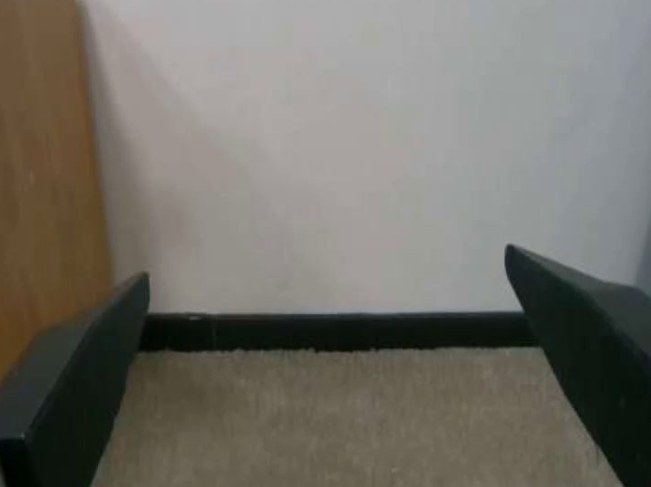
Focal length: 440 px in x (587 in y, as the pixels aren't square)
Question: Are the camera and the point at (536,412) less than 21 inches apart?
Answer: nope

Question: How far is the point at (23,473) from me, looking through this camera, in inches? Reply in plain English.
Answer: The z-distance from the camera to the point at (23,473) is 3 inches.

Question: Checking: how far is the point at (23,473) from the point at (467,429), in inches? Reply in plain English.
Answer: The point at (23,473) and the point at (467,429) sit about 27 inches from each other.

Question: what is distance of the point at (228,412) to the camera
(Unit: inches) Reply in plain English.
Answer: The image puts the point at (228,412) at a depth of 26 inches.

Question: Which is the closer of the two, the point at (467,429) or the point at (407,350)? Reply in plain English.
Answer: Depth-wise, of the point at (467,429) and the point at (407,350), the nearer is the point at (467,429).

Question: i need the depth for the point at (404,201)
(Unit: inches) Reply in plain English.
Answer: Along the camera's viewing axis, the point at (404,201) is 27 inches out.

Question: Estimate the distance between the camera and the point at (232,425). (Unit: inches) Reply in plain English.
Answer: The point at (232,425) has a depth from the camera of 26 inches.

